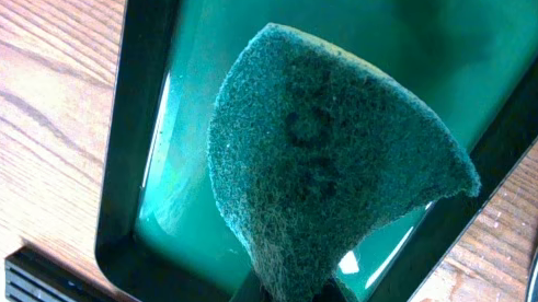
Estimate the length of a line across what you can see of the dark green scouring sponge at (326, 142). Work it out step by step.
Real span ≈ 4.9 cm
Opposite edges: (226, 219), (401, 86)
Apparent span = √((401 - 226)² + (219 - 86)²) = 220 px
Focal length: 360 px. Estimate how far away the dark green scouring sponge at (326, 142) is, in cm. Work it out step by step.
Distance from the camera = focal length · real span / apparent span = 360 · 4.9 / 220 = 8.0 cm
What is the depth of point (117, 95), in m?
0.190
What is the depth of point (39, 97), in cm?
26.0
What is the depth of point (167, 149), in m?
0.238
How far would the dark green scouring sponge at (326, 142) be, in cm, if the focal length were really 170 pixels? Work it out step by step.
Distance from the camera = focal length · real span / apparent span = 170 · 4.9 / 220 = 3.8 cm
